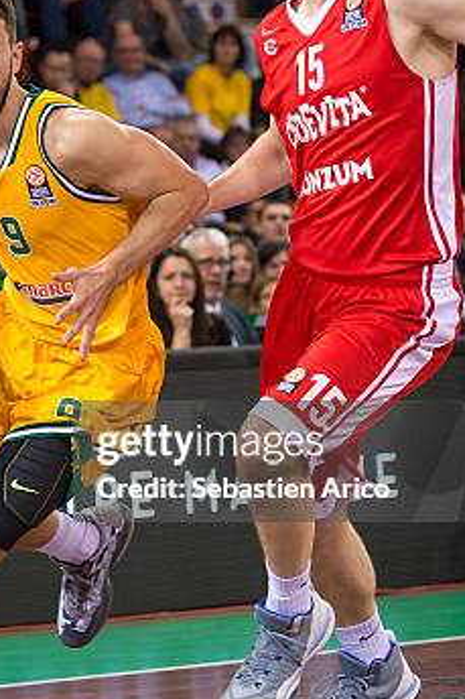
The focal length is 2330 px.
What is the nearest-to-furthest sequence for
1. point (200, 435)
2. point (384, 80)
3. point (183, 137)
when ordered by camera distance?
point (384, 80), point (200, 435), point (183, 137)

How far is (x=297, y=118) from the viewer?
631 cm

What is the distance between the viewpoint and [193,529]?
9.80m

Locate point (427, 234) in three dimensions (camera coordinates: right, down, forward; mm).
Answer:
(523, -308, 6251)

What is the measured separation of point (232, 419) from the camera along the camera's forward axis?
9.80 m

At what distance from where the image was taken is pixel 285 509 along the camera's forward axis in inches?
242

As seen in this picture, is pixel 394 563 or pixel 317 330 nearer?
pixel 317 330

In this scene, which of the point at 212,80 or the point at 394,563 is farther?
the point at 212,80

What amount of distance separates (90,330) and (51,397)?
11.2 inches

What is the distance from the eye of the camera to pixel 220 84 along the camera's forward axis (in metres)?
15.0

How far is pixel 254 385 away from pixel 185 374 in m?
0.33

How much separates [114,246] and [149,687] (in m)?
2.04

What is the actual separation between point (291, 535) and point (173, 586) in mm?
3656

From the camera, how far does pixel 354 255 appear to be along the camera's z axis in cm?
626

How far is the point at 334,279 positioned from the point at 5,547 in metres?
1.14

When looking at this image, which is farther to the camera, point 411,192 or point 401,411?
point 401,411

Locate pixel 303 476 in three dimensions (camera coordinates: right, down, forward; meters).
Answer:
(0.18, 0.33, 6.08)

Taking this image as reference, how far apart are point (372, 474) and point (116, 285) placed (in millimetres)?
4019

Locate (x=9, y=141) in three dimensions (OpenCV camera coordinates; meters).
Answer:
(-0.62, -0.57, 6.40)

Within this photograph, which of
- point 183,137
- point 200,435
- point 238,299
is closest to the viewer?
point 200,435

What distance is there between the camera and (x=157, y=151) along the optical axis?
6.39 meters

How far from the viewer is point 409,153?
6.19 m

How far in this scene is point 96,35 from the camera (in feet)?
49.4
